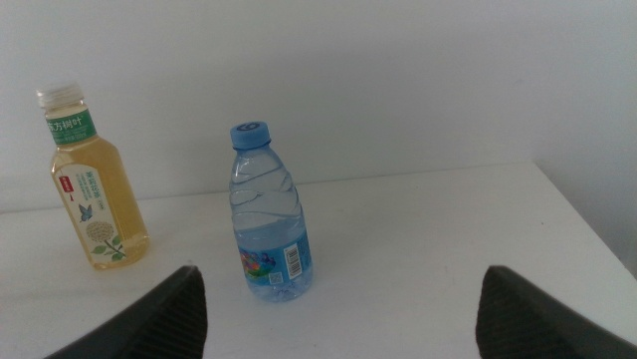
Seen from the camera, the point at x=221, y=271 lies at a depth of 47 cm.
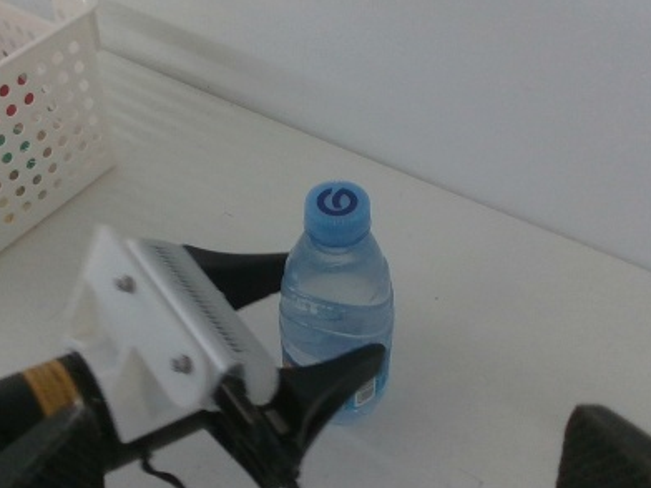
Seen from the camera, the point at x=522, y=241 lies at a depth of 57 cm.
